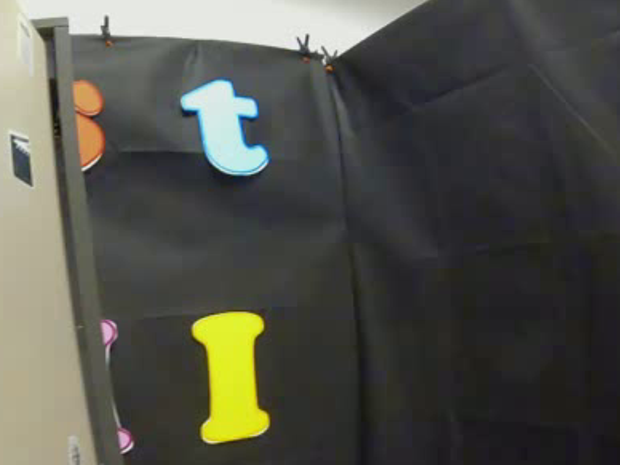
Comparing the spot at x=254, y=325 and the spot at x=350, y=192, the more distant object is the spot at x=350, y=192.
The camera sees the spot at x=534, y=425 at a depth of 22.1 centimetres.
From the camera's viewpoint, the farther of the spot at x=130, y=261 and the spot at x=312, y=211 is the spot at x=312, y=211.
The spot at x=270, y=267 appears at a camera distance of 30.3 centimetres.
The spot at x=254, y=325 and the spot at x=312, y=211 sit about 9.1 centimetres from each other.
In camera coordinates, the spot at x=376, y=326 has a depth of 31.4 centimetres.
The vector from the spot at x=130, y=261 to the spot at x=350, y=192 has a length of 15.5 centimetres.
